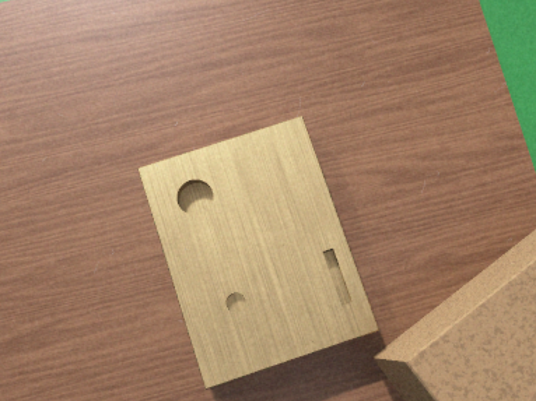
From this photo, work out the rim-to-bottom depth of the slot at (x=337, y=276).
0.7 centimetres
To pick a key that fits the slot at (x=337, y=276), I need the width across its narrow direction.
0.6 centimetres
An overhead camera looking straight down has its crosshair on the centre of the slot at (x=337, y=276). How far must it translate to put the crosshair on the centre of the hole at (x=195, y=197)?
8.5 centimetres
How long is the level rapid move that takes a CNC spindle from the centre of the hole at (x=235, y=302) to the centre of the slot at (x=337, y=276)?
5.4 centimetres
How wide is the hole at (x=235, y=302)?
1.0 centimetres
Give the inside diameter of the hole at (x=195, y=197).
1.9 centimetres
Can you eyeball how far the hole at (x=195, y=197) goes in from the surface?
0.7 centimetres
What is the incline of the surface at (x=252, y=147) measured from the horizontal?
0 deg
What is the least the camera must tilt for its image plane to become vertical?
76 deg
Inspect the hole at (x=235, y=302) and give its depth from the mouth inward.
0.3 centimetres
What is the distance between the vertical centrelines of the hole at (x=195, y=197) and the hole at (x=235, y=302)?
6.0 centimetres
